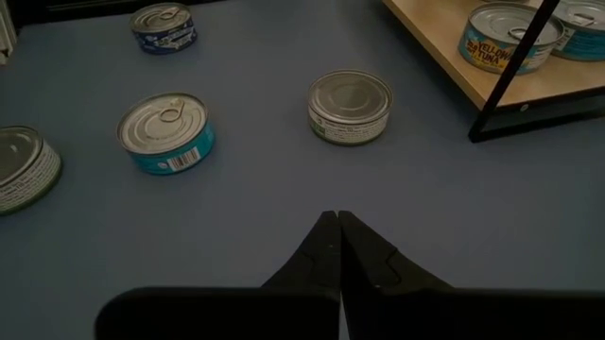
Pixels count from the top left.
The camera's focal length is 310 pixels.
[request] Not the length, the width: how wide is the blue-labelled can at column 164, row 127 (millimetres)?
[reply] 79 mm
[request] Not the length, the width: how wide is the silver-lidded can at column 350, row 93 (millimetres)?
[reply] 79 mm
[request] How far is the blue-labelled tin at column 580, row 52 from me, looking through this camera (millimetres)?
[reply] 306 mm
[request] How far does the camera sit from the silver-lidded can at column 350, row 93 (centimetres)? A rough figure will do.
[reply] 31 cm
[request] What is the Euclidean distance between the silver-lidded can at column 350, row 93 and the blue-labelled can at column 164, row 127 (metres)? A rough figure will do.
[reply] 0.18 m
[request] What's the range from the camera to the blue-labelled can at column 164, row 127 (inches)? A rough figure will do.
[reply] 12 in
